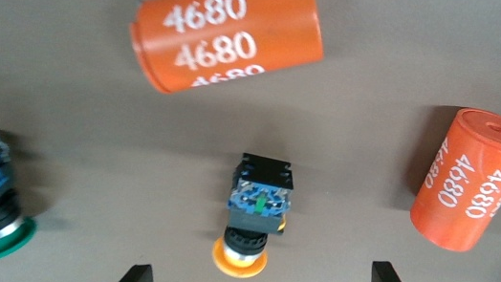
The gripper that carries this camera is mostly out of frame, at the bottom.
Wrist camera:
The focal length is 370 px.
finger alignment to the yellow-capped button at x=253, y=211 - left by 1.1 centimetres and up by 0.7 centimetres
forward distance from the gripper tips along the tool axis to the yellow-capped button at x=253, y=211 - 6.4 centimetres
